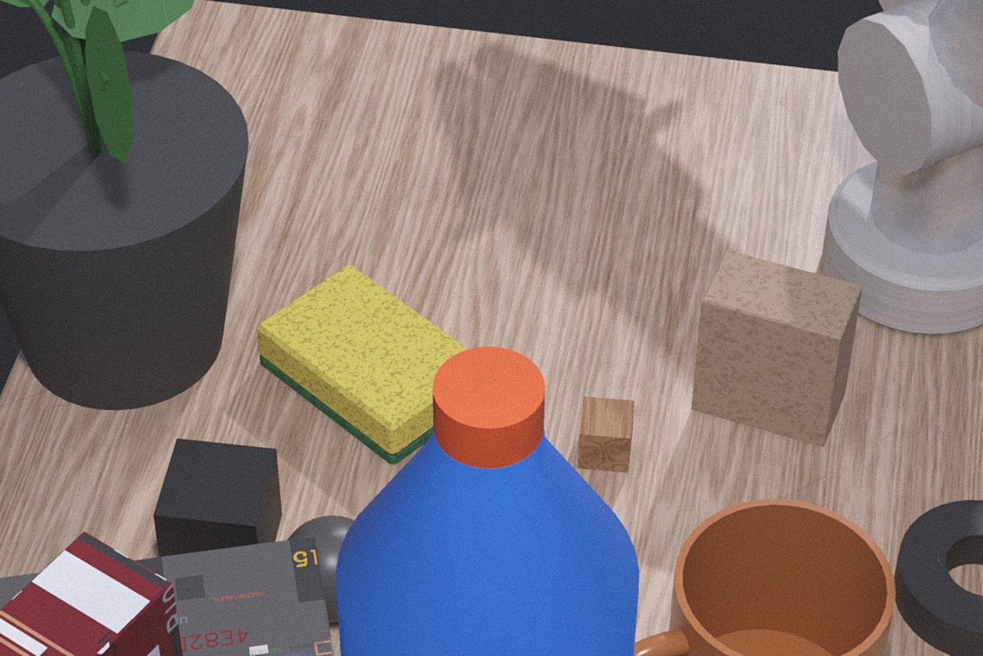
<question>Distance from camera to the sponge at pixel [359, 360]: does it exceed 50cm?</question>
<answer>Yes</answer>
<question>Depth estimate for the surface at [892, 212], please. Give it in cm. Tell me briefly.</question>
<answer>The surface at [892, 212] sits about 107.2cm away.</answer>
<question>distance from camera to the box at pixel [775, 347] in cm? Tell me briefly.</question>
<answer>I'd estimate 101.1cm.</answer>
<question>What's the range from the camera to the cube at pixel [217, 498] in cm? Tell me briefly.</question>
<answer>Depth: 96.5cm.</answer>
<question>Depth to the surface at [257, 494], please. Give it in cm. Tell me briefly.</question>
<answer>It's 96.6cm away.</answer>
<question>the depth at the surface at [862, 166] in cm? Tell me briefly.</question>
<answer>It's 117.1cm away.</answer>
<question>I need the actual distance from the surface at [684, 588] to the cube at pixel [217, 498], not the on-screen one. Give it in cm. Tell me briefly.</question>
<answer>~19.3cm</answer>
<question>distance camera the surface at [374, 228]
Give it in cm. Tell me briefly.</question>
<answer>The camera is 113.8cm from the surface at [374, 228].</answer>
